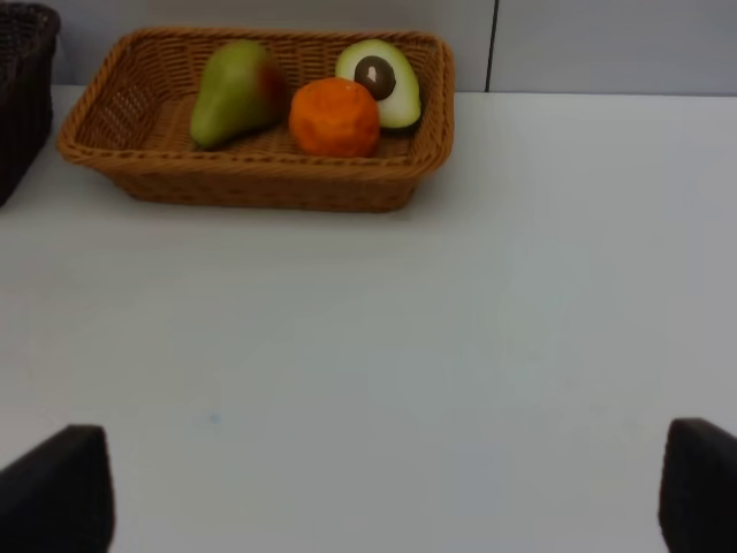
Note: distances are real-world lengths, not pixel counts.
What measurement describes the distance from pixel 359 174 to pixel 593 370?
20.6cm

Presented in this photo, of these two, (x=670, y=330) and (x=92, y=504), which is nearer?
(x=92, y=504)

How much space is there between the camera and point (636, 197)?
1.848ft

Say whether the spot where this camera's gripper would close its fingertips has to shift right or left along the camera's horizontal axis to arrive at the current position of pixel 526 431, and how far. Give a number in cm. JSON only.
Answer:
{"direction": "right", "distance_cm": 9.1}

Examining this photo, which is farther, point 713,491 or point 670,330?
point 670,330

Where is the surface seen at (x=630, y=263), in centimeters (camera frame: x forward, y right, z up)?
(51.5, 19.3, 1.3)

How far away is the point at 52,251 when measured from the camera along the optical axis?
54.3 cm

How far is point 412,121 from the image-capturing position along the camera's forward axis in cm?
58.6

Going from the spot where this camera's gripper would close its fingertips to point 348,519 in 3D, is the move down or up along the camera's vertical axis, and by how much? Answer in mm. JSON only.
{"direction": "down", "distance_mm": 102}

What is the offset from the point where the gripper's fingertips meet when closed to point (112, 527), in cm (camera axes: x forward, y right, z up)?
(0.1, -4.9, -1.2)

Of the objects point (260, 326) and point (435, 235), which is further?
point (435, 235)

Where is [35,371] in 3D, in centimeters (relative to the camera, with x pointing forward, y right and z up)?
(46.6, -22.1, -6.0)

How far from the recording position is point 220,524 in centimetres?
39.0

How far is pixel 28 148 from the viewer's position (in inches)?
23.40

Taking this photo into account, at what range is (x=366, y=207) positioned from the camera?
55.2cm

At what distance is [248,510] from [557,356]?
21.9 cm

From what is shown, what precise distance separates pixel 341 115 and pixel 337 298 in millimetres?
147

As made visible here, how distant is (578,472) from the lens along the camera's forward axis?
404 millimetres

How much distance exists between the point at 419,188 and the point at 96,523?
49.0cm

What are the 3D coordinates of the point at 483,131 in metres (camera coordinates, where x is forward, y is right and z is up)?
(0.631, 0.104, 0.134)

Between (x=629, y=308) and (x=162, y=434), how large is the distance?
0.322 m

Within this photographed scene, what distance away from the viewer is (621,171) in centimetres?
58.7

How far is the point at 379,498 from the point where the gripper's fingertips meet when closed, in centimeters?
29.2

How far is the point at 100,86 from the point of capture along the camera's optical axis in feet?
1.861

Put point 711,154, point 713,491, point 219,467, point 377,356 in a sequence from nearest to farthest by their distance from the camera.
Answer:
point 713,491 → point 219,467 → point 377,356 → point 711,154

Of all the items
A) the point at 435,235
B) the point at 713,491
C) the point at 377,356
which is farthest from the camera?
the point at 435,235

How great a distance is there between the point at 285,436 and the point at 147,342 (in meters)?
0.125
